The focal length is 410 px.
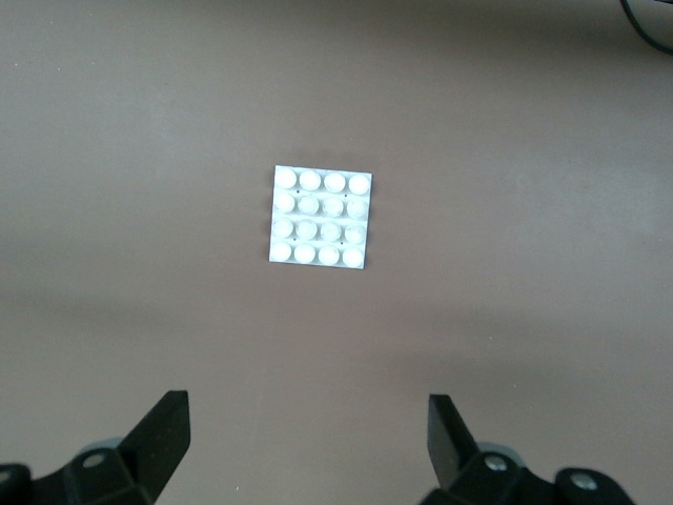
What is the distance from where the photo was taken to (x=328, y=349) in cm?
56.5

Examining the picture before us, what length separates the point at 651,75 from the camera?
52.2 cm

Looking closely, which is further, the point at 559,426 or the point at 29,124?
the point at 559,426

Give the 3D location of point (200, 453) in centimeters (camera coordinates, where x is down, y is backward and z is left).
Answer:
(28.8, -58.2, 20.0)

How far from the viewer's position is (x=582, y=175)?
53.7 cm

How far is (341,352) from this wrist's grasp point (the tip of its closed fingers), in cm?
40.9

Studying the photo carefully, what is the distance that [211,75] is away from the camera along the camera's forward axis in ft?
1.724

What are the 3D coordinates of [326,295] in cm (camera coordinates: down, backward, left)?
(5.6, -55.7, 1.7)

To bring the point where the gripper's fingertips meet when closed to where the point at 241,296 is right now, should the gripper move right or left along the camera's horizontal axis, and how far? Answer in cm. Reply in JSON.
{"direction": "left", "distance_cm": 12.3}

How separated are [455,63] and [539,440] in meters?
0.532

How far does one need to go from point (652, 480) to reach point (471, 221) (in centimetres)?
45.8

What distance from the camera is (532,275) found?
55.1 centimetres

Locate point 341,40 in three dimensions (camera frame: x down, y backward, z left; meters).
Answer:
(-0.275, -0.520, -0.003)

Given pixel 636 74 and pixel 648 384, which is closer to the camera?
pixel 636 74

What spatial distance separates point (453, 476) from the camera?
11.5 centimetres

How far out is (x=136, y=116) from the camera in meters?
0.531

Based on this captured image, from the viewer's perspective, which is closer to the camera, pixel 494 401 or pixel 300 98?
pixel 300 98

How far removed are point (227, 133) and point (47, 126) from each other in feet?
0.785

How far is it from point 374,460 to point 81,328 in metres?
0.454

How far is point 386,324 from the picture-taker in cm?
56.0

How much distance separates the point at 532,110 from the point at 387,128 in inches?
7.52

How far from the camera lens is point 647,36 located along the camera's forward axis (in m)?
0.514

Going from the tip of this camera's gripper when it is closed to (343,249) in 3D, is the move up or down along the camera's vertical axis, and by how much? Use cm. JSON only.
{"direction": "up", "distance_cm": 6.5}

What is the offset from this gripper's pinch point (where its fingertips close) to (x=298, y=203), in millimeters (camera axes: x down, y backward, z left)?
(-126, -371, 43)

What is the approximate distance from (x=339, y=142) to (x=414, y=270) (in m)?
0.199
